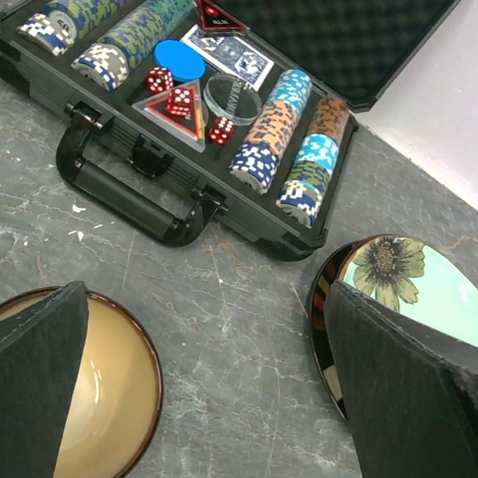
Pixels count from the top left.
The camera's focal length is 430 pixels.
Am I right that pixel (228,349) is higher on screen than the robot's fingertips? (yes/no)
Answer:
No.
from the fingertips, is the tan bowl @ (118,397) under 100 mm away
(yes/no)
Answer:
No.
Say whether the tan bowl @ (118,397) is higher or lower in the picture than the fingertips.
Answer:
Lower.
